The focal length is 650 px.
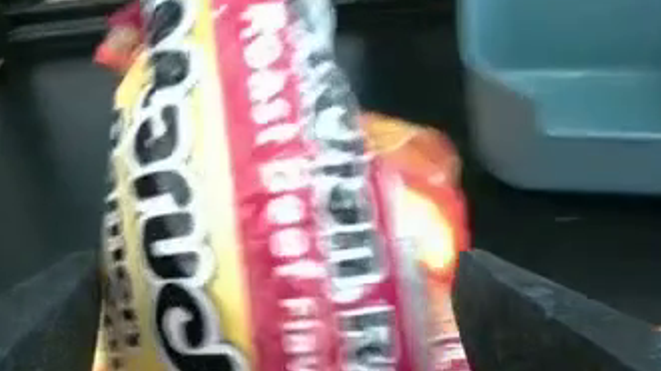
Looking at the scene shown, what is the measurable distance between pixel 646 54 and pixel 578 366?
407 mm

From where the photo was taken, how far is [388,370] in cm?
8.9

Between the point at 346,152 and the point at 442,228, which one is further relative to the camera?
the point at 442,228

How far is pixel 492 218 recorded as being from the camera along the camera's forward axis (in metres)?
0.361

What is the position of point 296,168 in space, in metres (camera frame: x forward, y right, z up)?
(0.089, -0.005, 0.002)

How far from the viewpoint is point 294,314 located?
87 millimetres

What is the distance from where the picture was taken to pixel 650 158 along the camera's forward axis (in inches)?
13.07

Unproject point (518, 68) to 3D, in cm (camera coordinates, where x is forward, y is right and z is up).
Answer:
(45.1, 12.0, 7.6)

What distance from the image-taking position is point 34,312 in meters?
0.078

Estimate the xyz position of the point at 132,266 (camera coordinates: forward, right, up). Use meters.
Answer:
(0.094, -0.029, -0.012)

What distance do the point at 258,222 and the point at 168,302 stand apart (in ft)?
0.057

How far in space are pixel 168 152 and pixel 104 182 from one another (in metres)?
0.331

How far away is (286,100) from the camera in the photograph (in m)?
0.091

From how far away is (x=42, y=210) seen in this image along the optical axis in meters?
0.384

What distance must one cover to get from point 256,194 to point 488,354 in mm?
43

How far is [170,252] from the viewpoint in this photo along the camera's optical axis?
0.294ft

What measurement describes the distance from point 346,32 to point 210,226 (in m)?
0.449

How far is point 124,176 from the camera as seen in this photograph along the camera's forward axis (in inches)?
3.77

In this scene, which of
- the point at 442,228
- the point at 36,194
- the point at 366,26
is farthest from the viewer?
the point at 366,26

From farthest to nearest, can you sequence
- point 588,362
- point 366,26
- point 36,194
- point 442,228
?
1. point 366,26
2. point 36,194
3. point 442,228
4. point 588,362

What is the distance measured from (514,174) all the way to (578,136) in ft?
0.137

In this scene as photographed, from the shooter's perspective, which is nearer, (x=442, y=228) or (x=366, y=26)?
(x=442, y=228)

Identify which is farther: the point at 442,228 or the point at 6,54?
the point at 6,54
